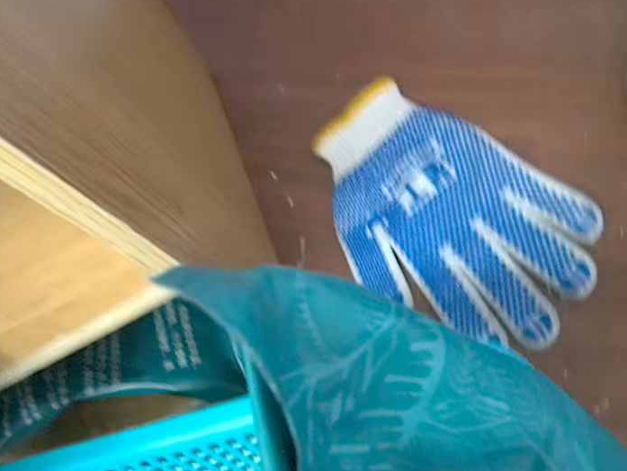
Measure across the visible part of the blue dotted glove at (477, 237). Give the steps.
Actual span ≈ 21.1 cm
Edge pixels: (314, 149), (588, 297)
Apparent span = √((588 − 314)² + (297 − 149)²) = 311 px
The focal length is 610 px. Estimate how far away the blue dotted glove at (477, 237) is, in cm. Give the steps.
Distance from the camera = focal length × actual span ÷ apparent span = 610 × 21.1 ÷ 311 = 41.4 cm
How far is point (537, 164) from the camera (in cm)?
40.1
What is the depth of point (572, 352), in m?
0.363
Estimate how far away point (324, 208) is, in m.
0.439
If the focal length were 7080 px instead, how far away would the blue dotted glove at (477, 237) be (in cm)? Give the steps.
Distance from the camera = focal length × actual span ÷ apparent span = 7080 × 21.1 ÷ 311 = 480.3 cm
